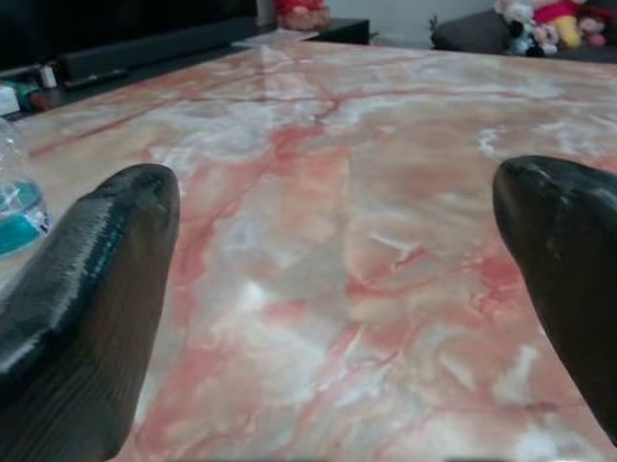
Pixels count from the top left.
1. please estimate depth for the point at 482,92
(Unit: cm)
Estimated at 58.0 cm.
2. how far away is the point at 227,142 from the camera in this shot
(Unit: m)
I'd say 0.484 m.
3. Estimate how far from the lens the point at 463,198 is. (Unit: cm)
Depth: 36.5 cm.
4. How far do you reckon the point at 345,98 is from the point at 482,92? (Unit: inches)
Just about 6.2 in.
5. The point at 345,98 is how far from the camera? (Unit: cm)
Roughly 58.7 cm.
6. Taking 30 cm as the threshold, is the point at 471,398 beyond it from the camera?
No.
